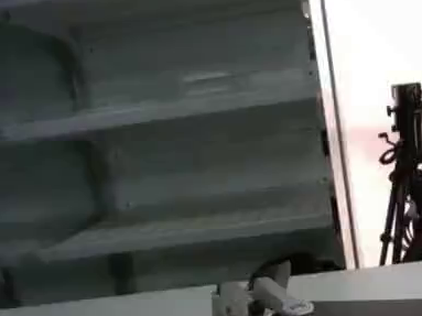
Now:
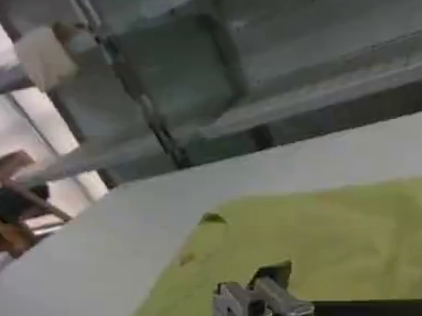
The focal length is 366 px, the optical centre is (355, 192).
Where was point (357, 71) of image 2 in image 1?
[217, 215]
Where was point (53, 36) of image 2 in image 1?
out of view
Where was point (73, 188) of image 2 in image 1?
out of view
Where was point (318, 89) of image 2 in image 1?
[176, 228]
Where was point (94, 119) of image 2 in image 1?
out of view
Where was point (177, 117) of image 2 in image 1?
[14, 235]
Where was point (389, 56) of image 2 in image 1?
[249, 206]
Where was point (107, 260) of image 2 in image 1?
out of view
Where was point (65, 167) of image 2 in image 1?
out of view
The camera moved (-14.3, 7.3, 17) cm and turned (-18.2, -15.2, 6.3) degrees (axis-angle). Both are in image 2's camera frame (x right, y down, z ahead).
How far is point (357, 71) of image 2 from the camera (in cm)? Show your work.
Match in image 1: (217, 215)
Lens distortion: small
Without the rotation = (217, 215) rotated by (18.2, 15.2, -6.3) degrees = (315, 108)
Disparity in x = 315 - 357 = -42 px
Pixels from centre = 315 - 355 = -40 px
Depth = (focal length * move right - pixels from centre * move ahead) / disparity = (366 * (-14.3) - (-40) * 17) / (-42) = (-5233.8 - (-680)) / (-42) = -4553.8 / (-42) = 108.4 cm
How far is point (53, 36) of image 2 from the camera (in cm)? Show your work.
Match in image 1: out of view, so can't triangulate
Depth by eye ≈ 107.8 cm
